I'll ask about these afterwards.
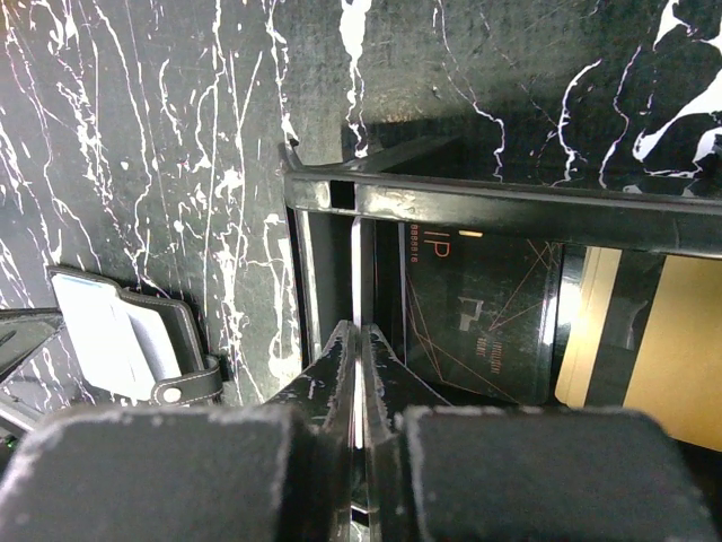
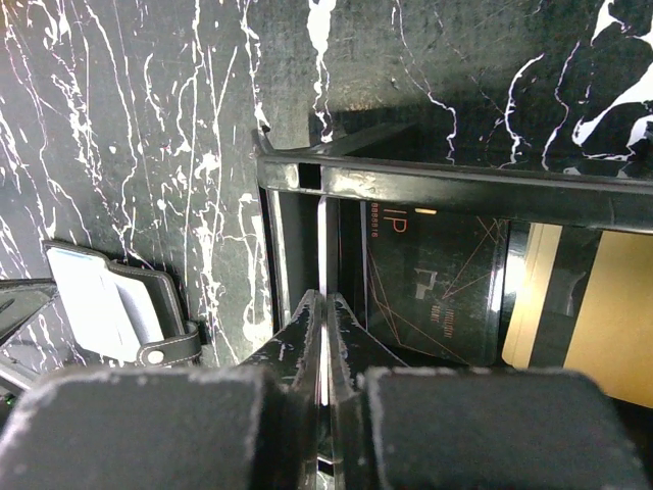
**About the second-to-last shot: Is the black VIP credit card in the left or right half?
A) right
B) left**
A

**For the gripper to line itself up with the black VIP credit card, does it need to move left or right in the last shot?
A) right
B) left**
A

